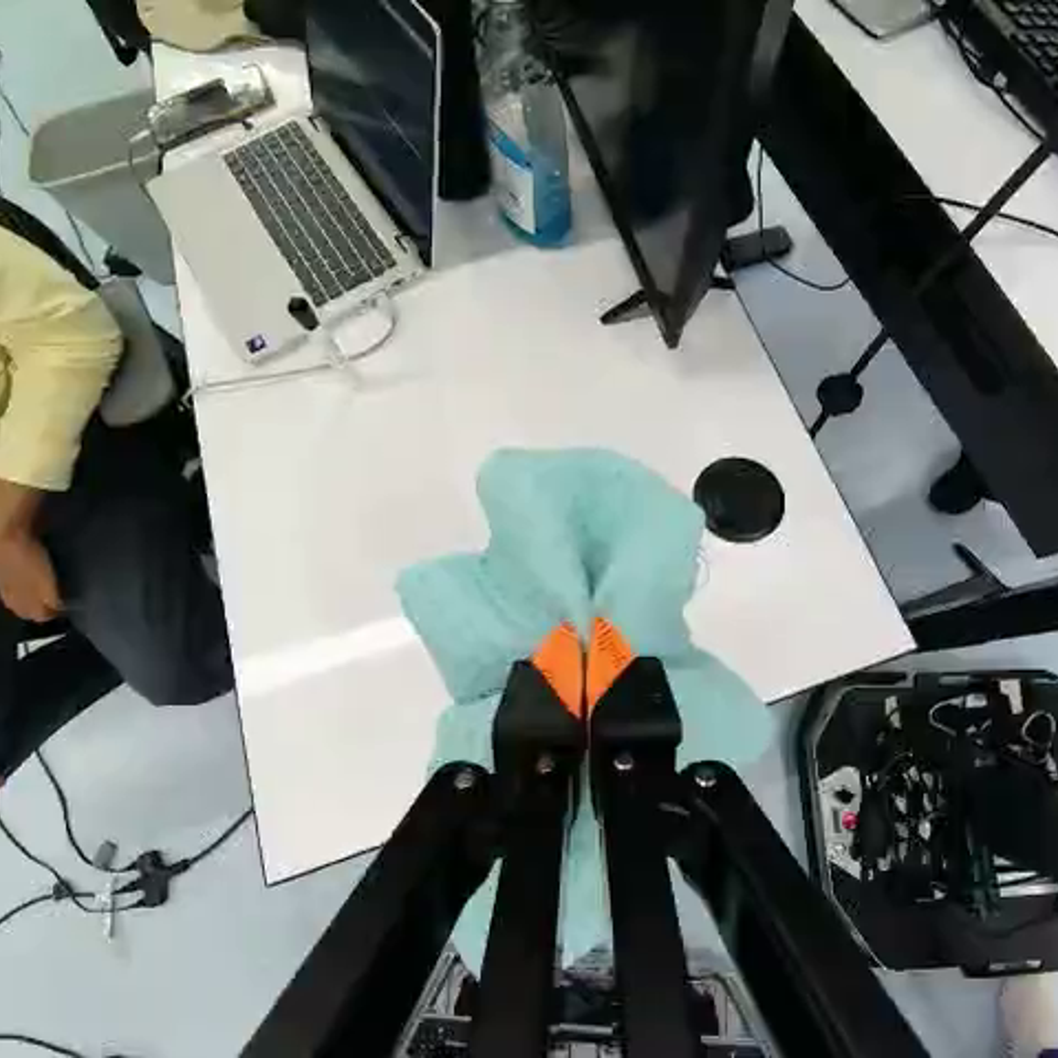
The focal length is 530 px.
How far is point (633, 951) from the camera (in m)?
0.089
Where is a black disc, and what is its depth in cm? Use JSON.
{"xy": [739, 503], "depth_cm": 52.0}
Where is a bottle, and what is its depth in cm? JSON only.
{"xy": [532, 168], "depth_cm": 51.9}
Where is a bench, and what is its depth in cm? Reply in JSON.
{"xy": [325, 532], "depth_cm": 51.7}
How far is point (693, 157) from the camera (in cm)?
36.8
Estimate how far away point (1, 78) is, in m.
1.839
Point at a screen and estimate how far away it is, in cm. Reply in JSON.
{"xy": [675, 144], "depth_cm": 38.2}
